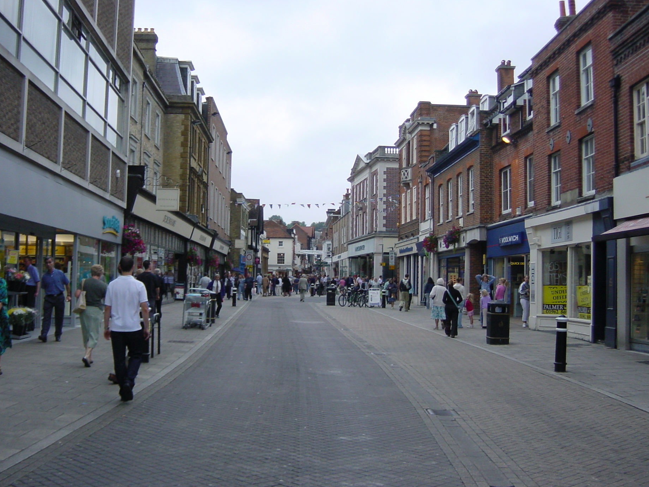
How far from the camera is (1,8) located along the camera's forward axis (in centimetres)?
1160

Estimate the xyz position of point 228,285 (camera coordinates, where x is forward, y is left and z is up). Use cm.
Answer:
(3346, 500, -221)

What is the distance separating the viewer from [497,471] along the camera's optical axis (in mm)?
5487

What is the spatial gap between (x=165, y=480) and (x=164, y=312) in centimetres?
2061

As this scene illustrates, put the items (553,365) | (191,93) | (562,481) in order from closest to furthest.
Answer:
(562,481), (553,365), (191,93)

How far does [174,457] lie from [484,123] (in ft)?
75.4

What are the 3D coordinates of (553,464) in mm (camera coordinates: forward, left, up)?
(5709, -2071, -1994)

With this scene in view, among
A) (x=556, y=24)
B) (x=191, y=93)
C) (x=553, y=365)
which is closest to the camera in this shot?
(x=553, y=365)

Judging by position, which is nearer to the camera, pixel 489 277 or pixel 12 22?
pixel 12 22

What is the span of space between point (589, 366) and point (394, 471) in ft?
25.5

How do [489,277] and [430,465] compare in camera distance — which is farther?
[489,277]

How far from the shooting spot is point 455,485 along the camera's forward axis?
5.08 meters

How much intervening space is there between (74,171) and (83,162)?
97 centimetres

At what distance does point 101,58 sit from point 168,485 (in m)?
16.6

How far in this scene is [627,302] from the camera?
14469mm

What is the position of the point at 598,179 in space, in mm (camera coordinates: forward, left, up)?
(15971, -6953, 1637)

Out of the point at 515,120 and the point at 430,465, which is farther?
the point at 515,120

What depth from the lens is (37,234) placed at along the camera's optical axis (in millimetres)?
15291

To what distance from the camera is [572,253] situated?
1774 centimetres

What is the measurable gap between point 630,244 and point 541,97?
7271 mm

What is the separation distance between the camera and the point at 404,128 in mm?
40977

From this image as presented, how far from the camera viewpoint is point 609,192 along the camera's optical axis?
15295 millimetres

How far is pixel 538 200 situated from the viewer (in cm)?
2024
